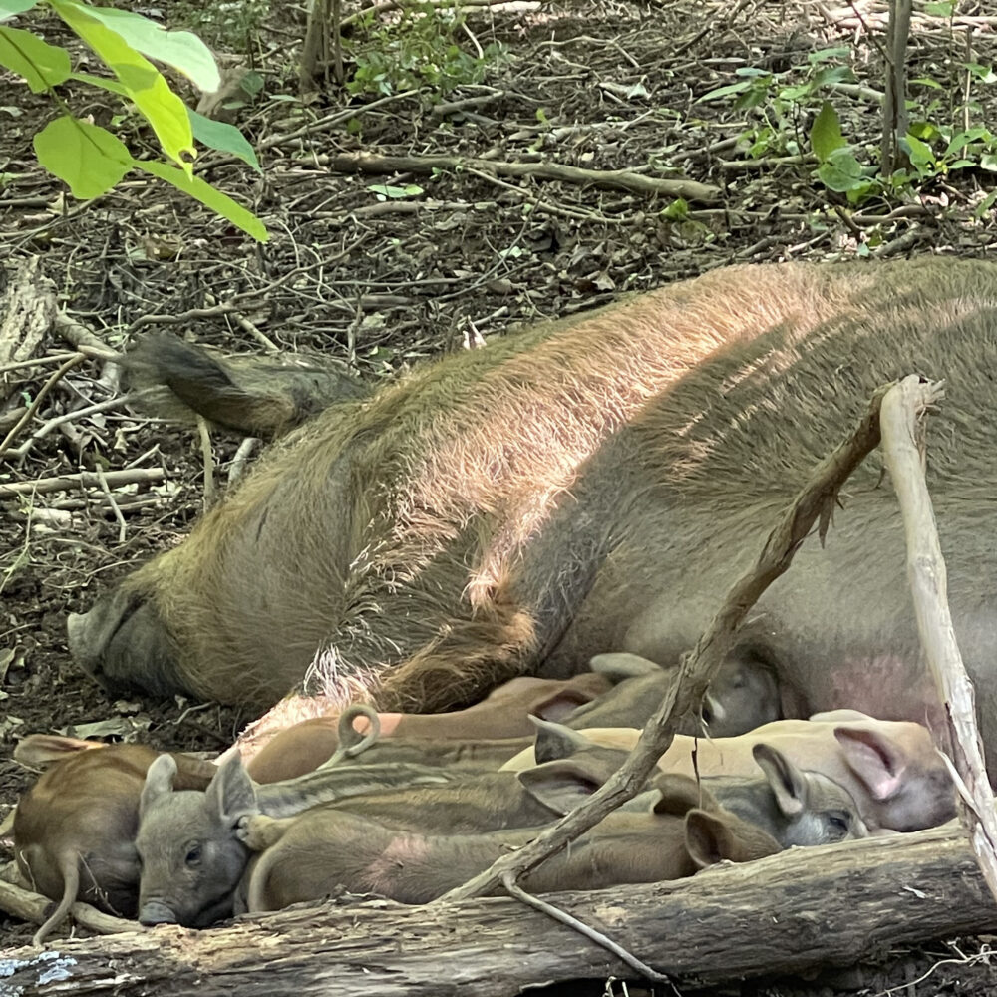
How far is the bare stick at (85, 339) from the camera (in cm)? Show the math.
Edge pixels: (55, 316), (115, 361)
True span ≈ 26.6 cm
Span in pixels = sqrt((115 - 55)^2 + (361 - 316)^2) = 75 px
Focal length ≈ 1630 px
Depth = focal length * true span / span in pixels = 1630 * 26.6 / 75 = 578.1 cm
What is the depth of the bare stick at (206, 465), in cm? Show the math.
Edge pixels: (201, 417), (208, 510)
True span ≈ 27.4 cm
Span in pixels = sqrt((208 - 201)^2 + (510 - 417)^2) = 93 px
Depth = focal length * true span / span in pixels = 1630 * 27.4 / 93 = 480.2 cm
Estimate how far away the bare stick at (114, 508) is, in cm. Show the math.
Edge pixels: (99, 463), (122, 544)
True span ≈ 25.7 cm
Span in pixels = sqrt((122 - 99)^2 + (544 - 463)^2) = 84 px
Depth = focal length * true span / span in pixels = 1630 * 25.7 / 84 = 498.7 cm
